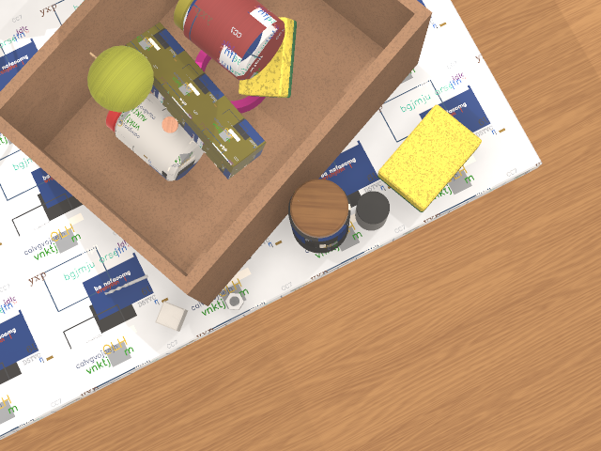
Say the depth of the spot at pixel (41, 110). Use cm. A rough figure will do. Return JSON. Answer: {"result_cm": 109}
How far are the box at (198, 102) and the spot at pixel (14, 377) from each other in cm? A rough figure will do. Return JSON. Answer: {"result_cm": 40}
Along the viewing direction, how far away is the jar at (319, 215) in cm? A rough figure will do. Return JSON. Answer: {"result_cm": 102}
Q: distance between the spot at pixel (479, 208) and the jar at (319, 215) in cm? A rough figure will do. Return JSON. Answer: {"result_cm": 96}
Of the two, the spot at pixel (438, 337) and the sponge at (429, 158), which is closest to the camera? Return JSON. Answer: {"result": "sponge at (429, 158)"}
